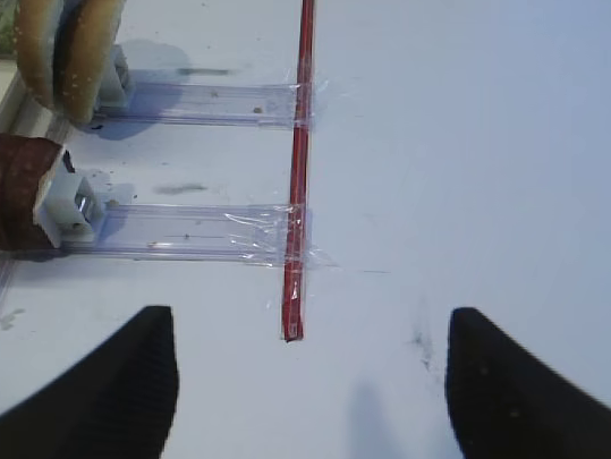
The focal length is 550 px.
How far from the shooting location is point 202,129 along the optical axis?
384 mm

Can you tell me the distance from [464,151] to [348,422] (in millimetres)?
197

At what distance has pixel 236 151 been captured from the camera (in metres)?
0.373

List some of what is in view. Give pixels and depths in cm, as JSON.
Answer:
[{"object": "red strip", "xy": [299, 158], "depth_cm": 37.1}]

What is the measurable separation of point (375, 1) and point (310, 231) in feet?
0.792

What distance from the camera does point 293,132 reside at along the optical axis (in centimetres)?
38.3

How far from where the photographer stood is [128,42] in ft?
1.419

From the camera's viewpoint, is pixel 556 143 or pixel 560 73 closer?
pixel 556 143

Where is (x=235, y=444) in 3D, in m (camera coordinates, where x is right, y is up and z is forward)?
(-0.034, -0.103, 0.274)

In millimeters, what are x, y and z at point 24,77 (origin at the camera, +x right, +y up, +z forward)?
(-163, 88, 321)

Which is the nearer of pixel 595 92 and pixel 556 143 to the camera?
pixel 556 143

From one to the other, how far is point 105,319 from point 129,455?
22.6 centimetres

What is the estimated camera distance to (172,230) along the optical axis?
33.9 cm

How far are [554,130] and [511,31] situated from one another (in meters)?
0.111

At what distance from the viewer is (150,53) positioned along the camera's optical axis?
42.5cm

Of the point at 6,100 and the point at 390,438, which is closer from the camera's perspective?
the point at 390,438

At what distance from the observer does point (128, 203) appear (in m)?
0.349

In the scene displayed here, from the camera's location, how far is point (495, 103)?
0.401 m
